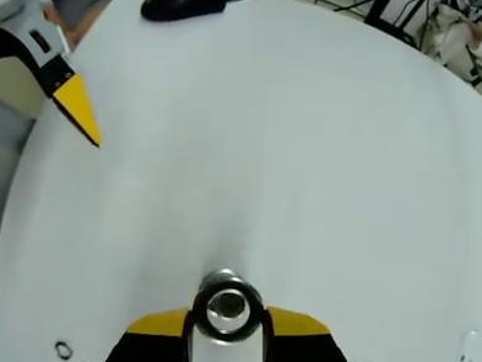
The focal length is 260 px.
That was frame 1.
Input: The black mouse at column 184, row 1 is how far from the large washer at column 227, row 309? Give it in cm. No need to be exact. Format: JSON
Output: {"result_cm": 32}
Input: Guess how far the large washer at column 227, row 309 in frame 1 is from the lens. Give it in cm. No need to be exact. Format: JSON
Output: {"result_cm": 13}
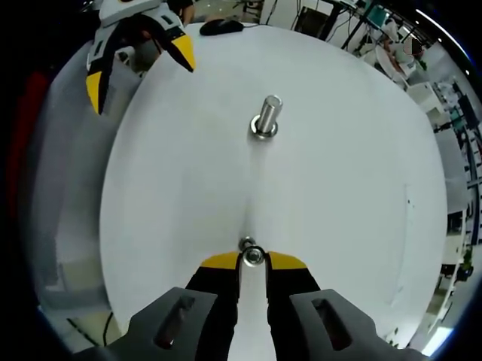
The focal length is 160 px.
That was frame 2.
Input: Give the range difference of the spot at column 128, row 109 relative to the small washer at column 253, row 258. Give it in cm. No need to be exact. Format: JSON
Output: {"result_cm": 7}
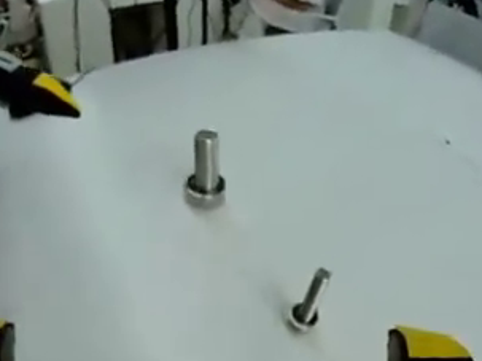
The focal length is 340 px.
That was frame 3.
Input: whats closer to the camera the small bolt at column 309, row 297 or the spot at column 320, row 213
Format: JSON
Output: {"result": "small bolt at column 309, row 297"}
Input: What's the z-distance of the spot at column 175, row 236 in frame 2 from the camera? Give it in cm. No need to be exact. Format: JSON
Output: {"result_cm": 17}
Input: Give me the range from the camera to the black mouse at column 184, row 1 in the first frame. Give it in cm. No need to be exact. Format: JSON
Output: {"result_cm": 26}
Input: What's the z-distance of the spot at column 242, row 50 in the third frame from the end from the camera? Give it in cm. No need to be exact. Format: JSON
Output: {"result_cm": 27}
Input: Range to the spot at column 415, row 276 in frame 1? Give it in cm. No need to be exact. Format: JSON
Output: {"result_cm": 22}
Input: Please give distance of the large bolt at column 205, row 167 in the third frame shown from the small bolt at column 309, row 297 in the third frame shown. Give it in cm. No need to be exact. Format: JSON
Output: {"result_cm": 13}
